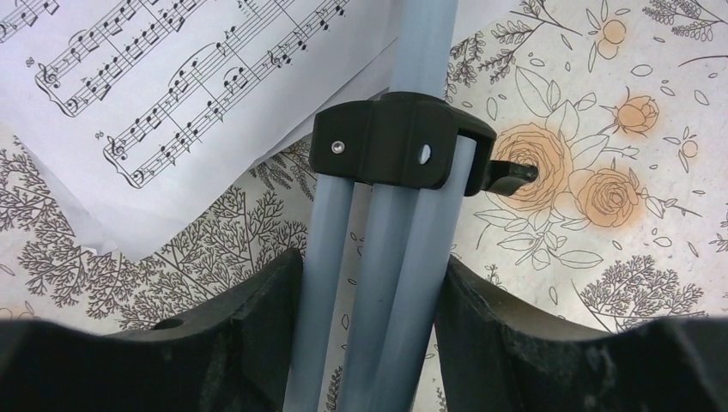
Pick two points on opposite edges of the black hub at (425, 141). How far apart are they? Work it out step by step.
Real size ≈ 2.5 cm
Edges: (420, 188), (431, 97)
Apparent size = √((431 - 420)² + (188 - 97)²) = 92 px
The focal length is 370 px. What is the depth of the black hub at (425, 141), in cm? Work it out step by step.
Depth = focal length · real size / apparent size = 370 · 2.5 / 92 = 10.1 cm
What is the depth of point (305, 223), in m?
0.16
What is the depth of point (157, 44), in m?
0.15
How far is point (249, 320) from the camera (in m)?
0.08
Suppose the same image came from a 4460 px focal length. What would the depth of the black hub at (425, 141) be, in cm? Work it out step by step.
Depth = focal length · real size / apparent size = 4460 · 2.5 / 92 = 121.2 cm
